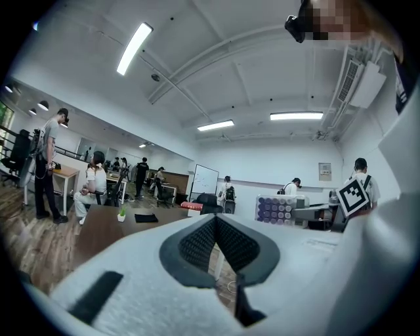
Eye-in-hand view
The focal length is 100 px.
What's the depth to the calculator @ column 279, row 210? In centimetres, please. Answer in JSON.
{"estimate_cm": 23.1}
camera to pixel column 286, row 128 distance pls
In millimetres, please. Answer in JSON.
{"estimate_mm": 2573}
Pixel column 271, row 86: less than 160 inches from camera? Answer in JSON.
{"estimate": true}
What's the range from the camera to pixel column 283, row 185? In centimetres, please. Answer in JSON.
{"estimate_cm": 264.3}
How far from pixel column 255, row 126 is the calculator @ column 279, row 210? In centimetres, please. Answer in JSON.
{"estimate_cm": 338.6}
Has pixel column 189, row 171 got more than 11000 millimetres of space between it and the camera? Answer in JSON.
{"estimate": false}
